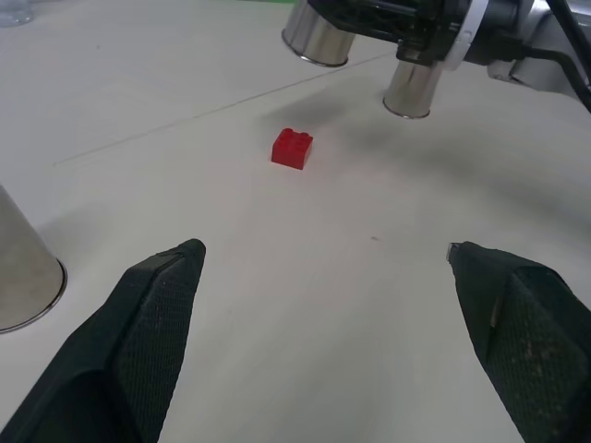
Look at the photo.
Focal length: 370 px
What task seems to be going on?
Picking up a small block
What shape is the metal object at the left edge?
It looks cylindrical.
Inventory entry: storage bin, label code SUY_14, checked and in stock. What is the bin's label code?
The bin's label code is SUY_14.
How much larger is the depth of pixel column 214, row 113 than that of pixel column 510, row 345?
Roughly 310 mm
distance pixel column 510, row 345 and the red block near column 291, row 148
Roughly 277 mm
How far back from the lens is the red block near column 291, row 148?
Roughly 329 mm
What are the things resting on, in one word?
Table
